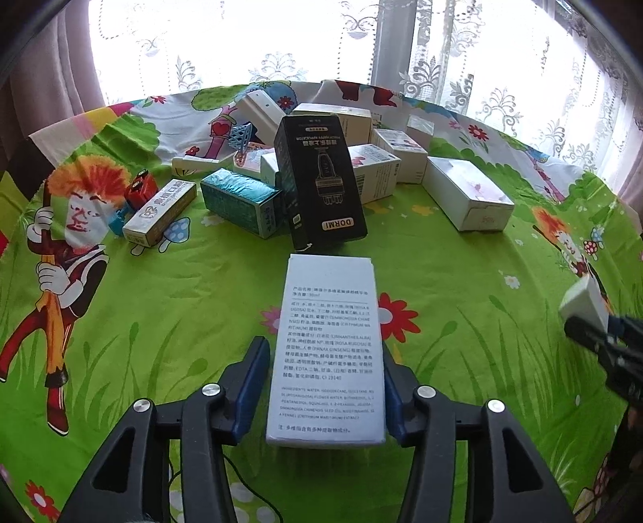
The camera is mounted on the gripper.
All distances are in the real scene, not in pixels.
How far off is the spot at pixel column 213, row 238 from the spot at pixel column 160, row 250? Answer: 4.6 centimetres
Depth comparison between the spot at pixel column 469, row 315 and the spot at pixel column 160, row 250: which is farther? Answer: The spot at pixel column 160, row 250
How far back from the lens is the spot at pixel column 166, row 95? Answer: 27.5 centimetres
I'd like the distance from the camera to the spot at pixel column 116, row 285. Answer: 14.3 centimetres
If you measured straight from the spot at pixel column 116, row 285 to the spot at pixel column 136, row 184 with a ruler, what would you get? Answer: 9.3 centimetres
